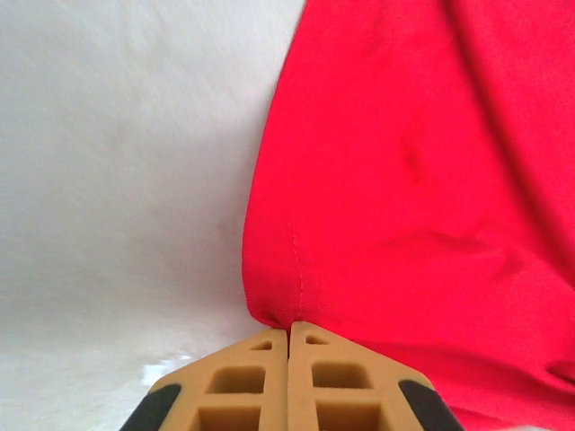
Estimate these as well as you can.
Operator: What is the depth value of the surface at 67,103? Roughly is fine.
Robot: About 5 inches
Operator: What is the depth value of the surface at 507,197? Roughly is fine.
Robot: About 7 inches
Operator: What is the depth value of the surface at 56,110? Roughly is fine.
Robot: About 5 inches
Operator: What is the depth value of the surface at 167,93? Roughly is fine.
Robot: About 5 inches
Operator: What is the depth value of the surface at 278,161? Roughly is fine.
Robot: About 6 inches
